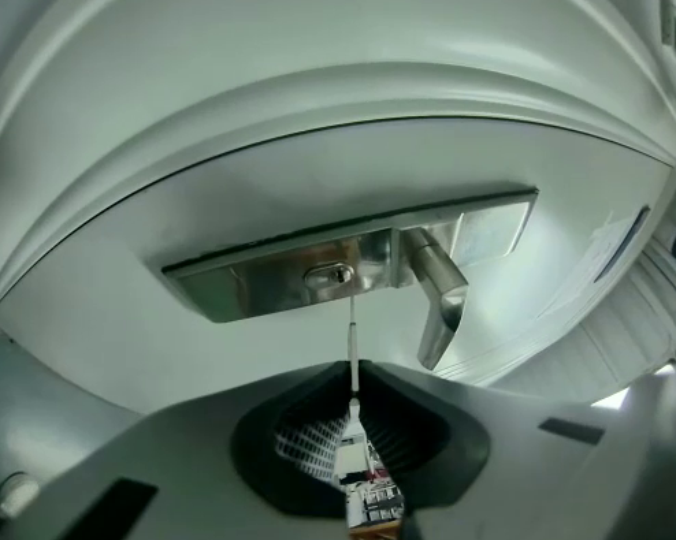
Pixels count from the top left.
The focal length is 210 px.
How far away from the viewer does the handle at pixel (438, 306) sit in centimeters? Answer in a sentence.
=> From the viewpoint of this photo, the handle at pixel (438, 306) is 12.2 centimeters away.
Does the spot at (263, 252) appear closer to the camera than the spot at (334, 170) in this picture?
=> Nope.
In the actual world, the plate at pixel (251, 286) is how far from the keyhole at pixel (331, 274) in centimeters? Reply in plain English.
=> Straight-line distance, the plate at pixel (251, 286) to the keyhole at pixel (331, 274): 6.1 centimeters.
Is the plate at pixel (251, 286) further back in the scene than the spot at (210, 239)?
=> Yep.
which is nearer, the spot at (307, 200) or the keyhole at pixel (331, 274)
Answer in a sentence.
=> Weighing the spot at (307, 200) against the keyhole at pixel (331, 274) for camera distance, the nearer is the spot at (307, 200).
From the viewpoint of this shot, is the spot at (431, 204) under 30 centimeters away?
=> Yep.
